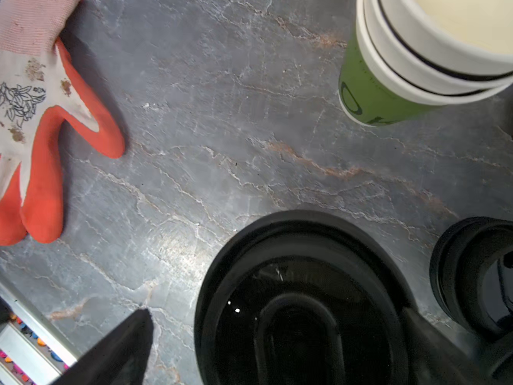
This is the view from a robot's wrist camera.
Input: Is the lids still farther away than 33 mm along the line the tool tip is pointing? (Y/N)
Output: Y
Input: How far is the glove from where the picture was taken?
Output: 219 mm
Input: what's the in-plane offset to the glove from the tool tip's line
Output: left 220 mm and up 35 mm
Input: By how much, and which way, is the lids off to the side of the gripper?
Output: right 162 mm
